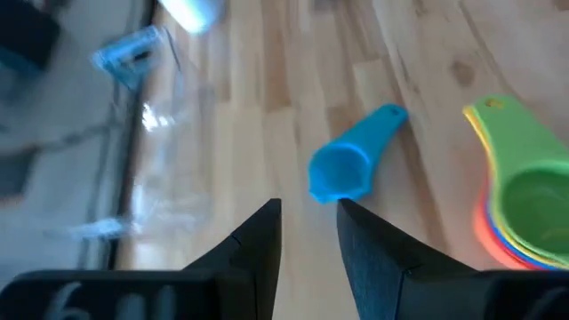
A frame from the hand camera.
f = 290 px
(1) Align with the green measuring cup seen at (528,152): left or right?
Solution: Right, judging by the image.
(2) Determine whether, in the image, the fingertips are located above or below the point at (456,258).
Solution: The fingertips appear above the point at (456,258) in the image.
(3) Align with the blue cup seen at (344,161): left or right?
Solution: Right, judging by the image.
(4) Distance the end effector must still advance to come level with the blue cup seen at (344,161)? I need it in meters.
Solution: 0.176 meters from the fingertips.
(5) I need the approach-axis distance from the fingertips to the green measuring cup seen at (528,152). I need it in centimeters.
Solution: It's 9.5 centimeters.
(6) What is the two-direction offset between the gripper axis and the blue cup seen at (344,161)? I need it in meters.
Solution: The gripper should go 0.047 meters to the right and 0.042 meters down.
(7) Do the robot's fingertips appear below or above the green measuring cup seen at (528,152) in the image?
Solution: In the image, the robot's fingertips are below the green measuring cup seen at (528,152).
